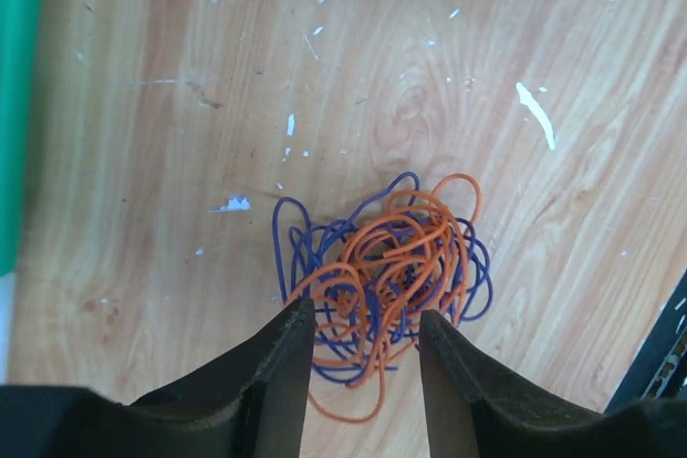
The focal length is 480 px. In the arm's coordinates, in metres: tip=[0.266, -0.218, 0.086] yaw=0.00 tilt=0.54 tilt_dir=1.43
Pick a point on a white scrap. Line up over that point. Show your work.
White scrap: at (527, 100)
Going straight down, the gripper lands at: (356, 254)
Gap right in the image ~ 0.073 m
Gap up in the image ~ 0.063 m
Image right, in the arm's axes = (cos(yaw), sin(yaw)) = (cos(0.00), sin(0.00)) = (1.000, 0.000)
Image up, in the arm's axes = (-sin(yaw), cos(yaw)) = (0.000, 1.000)
Move = gap right * image right + gap up * image up = 0.073 * (1.000, 0.000) + 0.063 * (0.000, 1.000) = (0.073, 0.063) m
Goal = tip + move = (0.266, -0.218) + (0.073, 0.063) = (0.339, -0.155) m
Distance to move = sqrt(0.073**2 + 0.063**2) = 0.096 m
Lined up before the move (within 0.02 m)? 0.096 >= 0.02, so no
